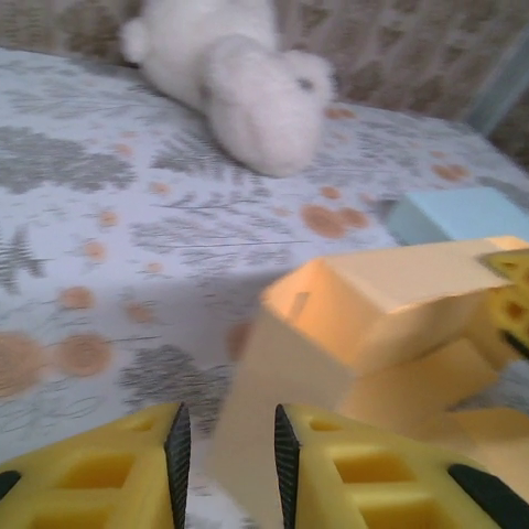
Operator: Can you confirm the paper box at (362, 335) lies to the right of the end effector?
Robot: Yes
Operator: The fluffy white plush toy at (211, 54), left or right of the fingertips, and how much, in cm?
Robot: 1.6 left
Operator: from the fingertips, is the pale teal box at (425, 217) under 20 centimetres away
Robot: No
Operator: How far forward is the fluffy white plush toy at (211, 54), measured from the fingertips along where the gripper points, in cm? Number only.
Robot: 34.7
Operator: remaining gripper advance to the paper box at (362, 335), in cm? Number only.
Robot: 7.1
Operator: vertical offset of the fluffy white plush toy at (211, 54) from the tool axis in the gripper frame, in cm?
Robot: 7.4 up
